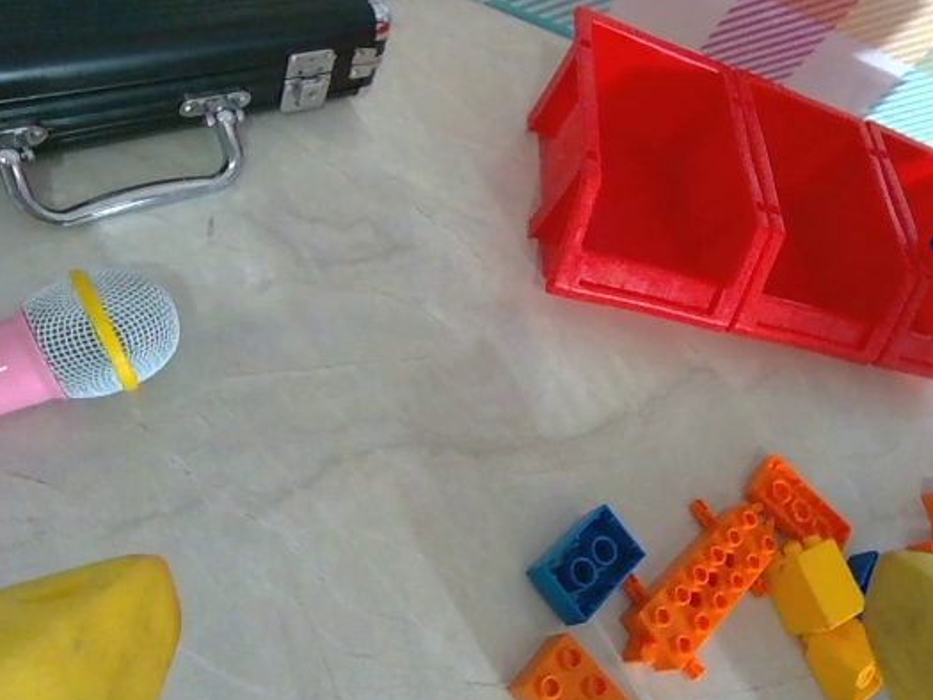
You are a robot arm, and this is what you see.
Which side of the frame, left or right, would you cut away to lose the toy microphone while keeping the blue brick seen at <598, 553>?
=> Left
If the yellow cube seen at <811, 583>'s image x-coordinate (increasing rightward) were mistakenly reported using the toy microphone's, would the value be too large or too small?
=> Too small
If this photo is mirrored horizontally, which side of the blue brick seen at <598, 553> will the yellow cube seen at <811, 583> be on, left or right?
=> Left
